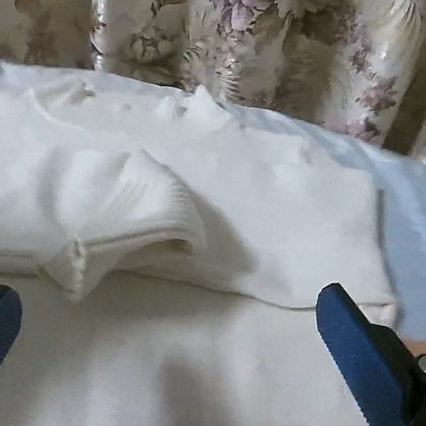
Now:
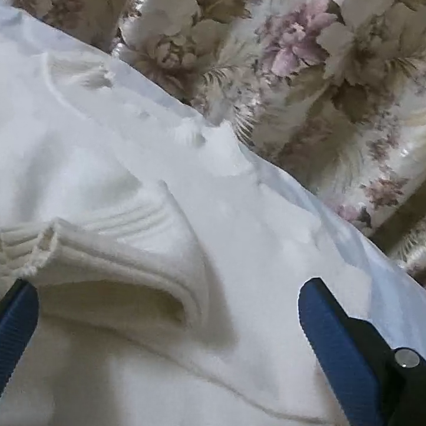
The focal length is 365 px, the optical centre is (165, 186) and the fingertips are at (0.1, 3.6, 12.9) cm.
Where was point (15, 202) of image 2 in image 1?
[40, 206]
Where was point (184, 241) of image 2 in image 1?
[181, 196]
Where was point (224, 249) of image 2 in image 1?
[221, 190]
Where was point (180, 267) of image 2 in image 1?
[182, 218]
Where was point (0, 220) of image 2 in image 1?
[33, 220]
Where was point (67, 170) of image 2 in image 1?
[74, 171]
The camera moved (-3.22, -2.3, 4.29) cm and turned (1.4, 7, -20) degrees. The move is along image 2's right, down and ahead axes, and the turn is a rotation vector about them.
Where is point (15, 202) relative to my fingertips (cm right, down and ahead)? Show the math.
Same point in image 1: (40, 206)
Lens distortion: too large to triangulate
Depth: about 16.3 cm
Right of the camera: about -7.1 cm
Down from the camera: about 0.8 cm
From the fingertips = (right, down, depth) - fingertips = (-7.1, 0.8, 16.3) - (0.1, 3.6, 12.9) = (-7.2, -2.8, 3.4) cm
If I closed now, would that point be between the fingertips? no
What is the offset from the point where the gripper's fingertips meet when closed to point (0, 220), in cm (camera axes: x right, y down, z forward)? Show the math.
Same point in image 1: (33, 220)
Lens distortion: too large to triangulate
Depth: about 15.1 cm
Right of the camera: about -7.4 cm
Down from the camera: about 1.5 cm
From the fingertips = (right, down, depth) - fingertips = (-7.4, 1.5, 15.1) - (0.1, 3.6, 12.9) = (-7.5, -2.1, 2.2) cm
If I closed now, would that point be between the fingertips? no
